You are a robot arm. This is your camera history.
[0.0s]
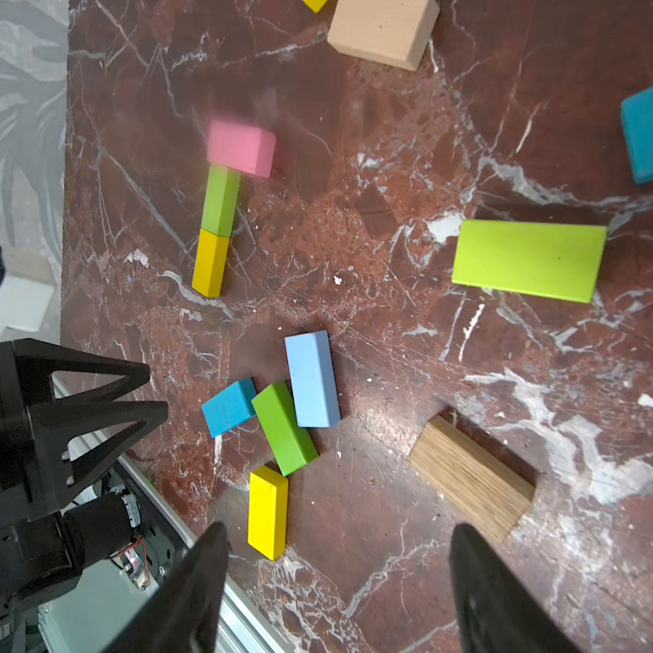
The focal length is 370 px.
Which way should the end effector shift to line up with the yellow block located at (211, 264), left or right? Left
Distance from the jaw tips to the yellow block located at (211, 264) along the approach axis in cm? 23.4 centimetres
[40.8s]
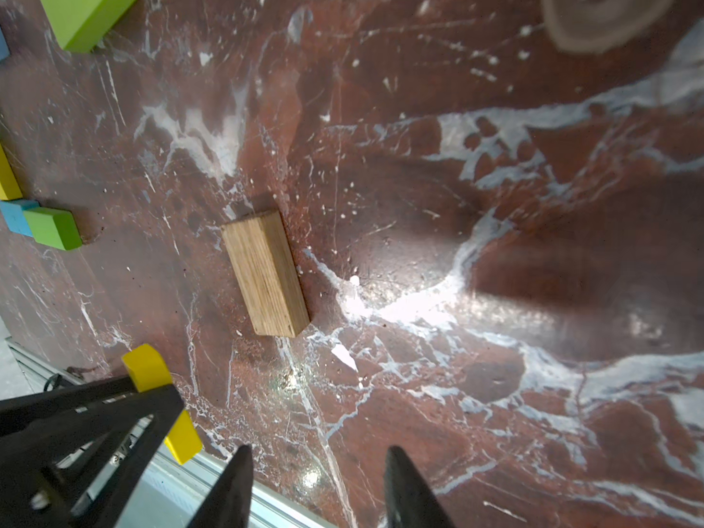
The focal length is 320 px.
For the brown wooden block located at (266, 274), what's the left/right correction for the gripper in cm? Left: 2.7 centimetres
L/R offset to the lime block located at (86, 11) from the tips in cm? Left: 11.4 centimetres
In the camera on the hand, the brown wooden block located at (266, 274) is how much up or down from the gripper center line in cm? Up: 1.6 centimetres
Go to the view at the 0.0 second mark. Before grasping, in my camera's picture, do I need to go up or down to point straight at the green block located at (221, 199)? Up
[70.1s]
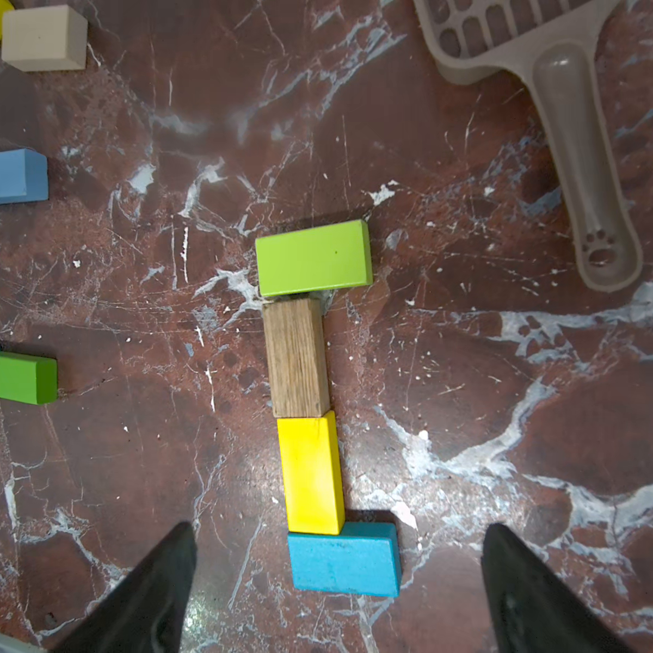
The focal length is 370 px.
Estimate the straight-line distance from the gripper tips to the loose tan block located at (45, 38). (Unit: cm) 32.4 centimetres
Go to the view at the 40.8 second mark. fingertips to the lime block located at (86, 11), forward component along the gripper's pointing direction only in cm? 13.0 centimetres
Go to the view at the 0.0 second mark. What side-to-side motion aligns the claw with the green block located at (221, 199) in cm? Left: 9.6 centimetres
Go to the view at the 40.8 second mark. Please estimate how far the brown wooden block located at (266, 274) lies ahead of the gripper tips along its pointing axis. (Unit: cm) 8.1 centimetres
